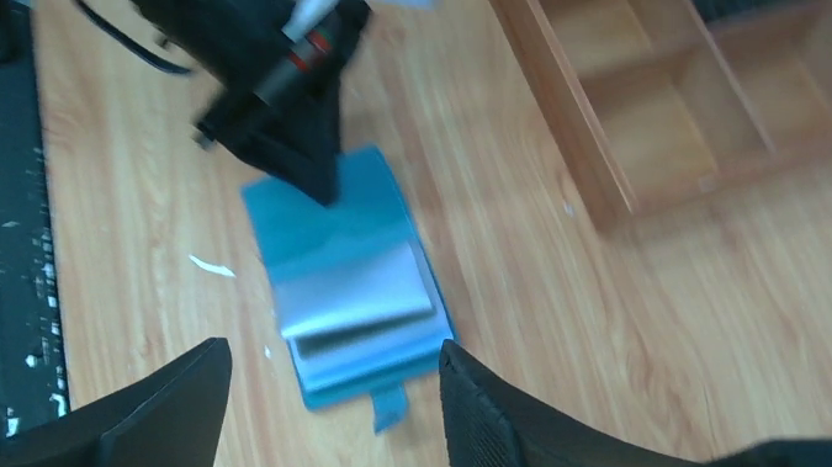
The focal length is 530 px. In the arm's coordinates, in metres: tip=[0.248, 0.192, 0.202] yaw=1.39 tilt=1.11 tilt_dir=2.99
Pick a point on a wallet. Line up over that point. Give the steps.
Wallet: pixel (351, 275)
Going straight down, the gripper lands at: (360, 385)
Offset right in the picture: about -0.005 m
Offset up in the picture: about 0.068 m
Picture right, in the arm's axes = (cos(yaw), sin(yaw)) = (cos(1.39), sin(1.39)) = (0.180, 0.984)
Picture up, in the arm's axes = (-sin(yaw), cos(yaw)) = (-0.984, 0.180)
Move = offset right * picture right + offset up * picture up = -0.005 * (0.180, 0.984) + 0.068 * (-0.984, 0.180) = (-0.068, 0.007) m
New position = tip + move = (0.248, 0.192) + (-0.068, 0.007) = (0.180, 0.199) m
Distance to move = sqrt((-0.068)^2 + 0.007^2) = 0.068 m
Lined up before the move (within 0.02 m)? 0.068 >= 0.02, so no
